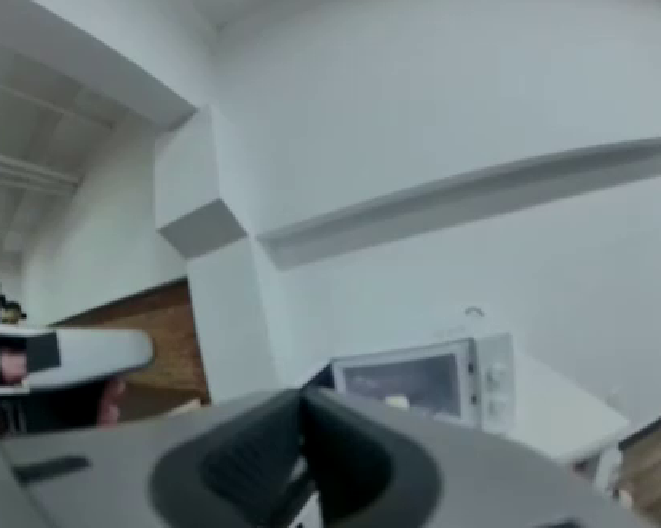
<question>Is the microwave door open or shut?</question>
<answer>Shut</answer>
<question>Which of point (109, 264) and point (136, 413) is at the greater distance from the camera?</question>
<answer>point (109, 264)</answer>
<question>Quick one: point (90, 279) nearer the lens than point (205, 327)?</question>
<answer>No</answer>
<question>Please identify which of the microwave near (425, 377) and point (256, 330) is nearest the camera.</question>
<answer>microwave near (425, 377)</answer>
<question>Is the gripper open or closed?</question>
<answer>It looks closed</answer>
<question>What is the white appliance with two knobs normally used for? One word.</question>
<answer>Heating</answer>
